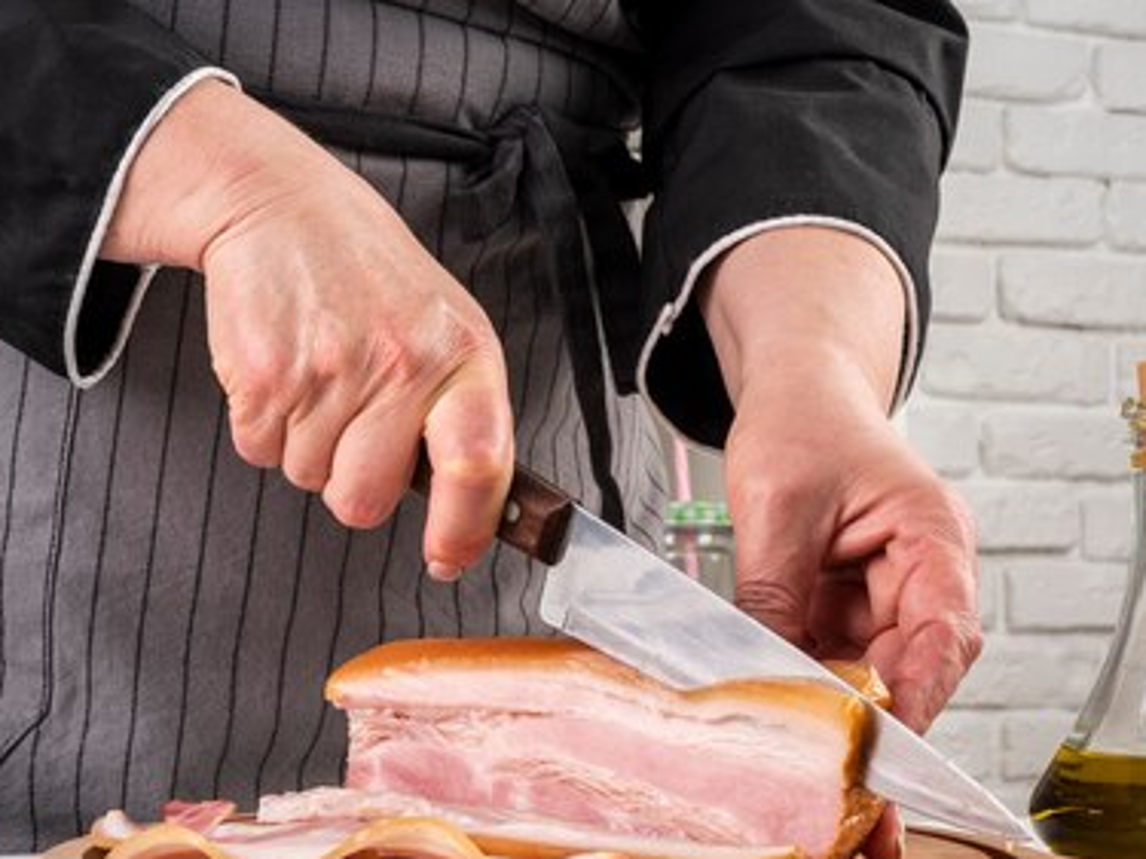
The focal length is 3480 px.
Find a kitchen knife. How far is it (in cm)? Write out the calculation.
Position in the image: (716, 646)
Endpoints: (423, 463), (1046, 848)
Span in the image = √((1046 − 423)² + (848 − 463)²) = 732 px
Real span ≈ 27.0 cm
Distance from the camera = focal length × real span ÷ span in the image = 3480 × 27.0 ÷ 732 = 128.4 cm
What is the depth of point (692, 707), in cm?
130.8
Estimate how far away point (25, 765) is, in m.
1.42
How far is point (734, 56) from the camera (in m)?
1.49
